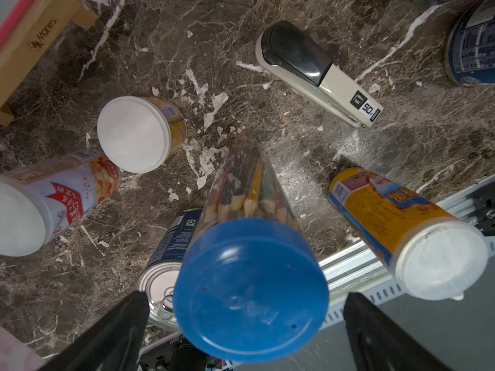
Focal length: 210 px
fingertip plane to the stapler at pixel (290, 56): 15.9cm
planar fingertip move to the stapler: 4.1cm right, 10.1cm up
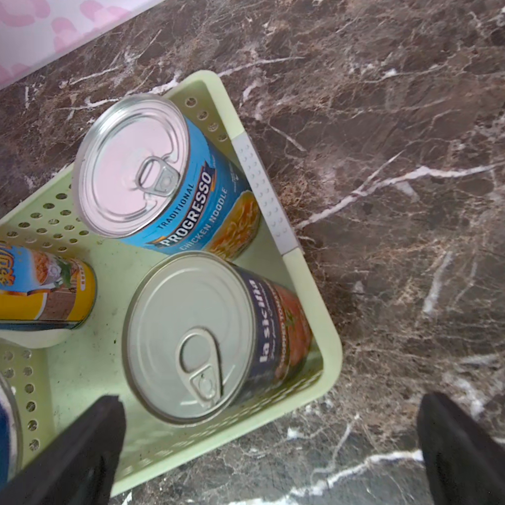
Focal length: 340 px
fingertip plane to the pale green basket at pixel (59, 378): 16.2cm
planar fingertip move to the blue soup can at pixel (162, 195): 6.0cm left, 1.7cm up
